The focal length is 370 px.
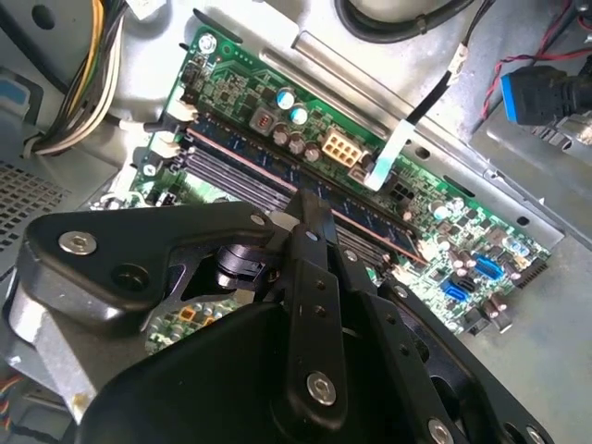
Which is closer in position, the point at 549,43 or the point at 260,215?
the point at 260,215

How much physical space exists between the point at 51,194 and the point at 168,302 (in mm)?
111

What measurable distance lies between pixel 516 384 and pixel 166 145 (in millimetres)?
241

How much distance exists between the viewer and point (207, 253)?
100 millimetres

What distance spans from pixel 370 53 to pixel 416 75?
2.7 centimetres

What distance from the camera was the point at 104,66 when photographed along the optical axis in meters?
0.173

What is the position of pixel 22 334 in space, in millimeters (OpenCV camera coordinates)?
(-53, 22, 70)

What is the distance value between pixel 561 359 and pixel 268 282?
19.2cm

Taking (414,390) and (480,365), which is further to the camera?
(480,365)

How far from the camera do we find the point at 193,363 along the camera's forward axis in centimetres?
6.4

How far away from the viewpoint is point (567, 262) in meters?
0.224

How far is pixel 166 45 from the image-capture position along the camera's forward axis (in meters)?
0.176

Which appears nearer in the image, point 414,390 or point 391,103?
point 414,390

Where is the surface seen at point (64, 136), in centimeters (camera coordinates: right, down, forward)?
(-11.4, -4.2, 17.8)

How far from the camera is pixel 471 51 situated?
180 mm

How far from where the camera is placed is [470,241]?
226 mm

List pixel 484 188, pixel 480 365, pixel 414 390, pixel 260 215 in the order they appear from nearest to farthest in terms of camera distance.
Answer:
pixel 414 390 < pixel 480 365 < pixel 260 215 < pixel 484 188

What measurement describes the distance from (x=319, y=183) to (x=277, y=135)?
33 mm

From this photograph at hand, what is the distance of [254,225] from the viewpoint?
0.109m

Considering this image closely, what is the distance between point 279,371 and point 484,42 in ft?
0.608

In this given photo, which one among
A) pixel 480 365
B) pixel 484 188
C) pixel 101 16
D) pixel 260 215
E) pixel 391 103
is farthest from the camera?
pixel 484 188

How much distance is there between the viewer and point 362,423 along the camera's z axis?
0.066 m

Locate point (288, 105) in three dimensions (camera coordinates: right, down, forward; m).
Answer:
(-0.003, -0.055, 0.174)
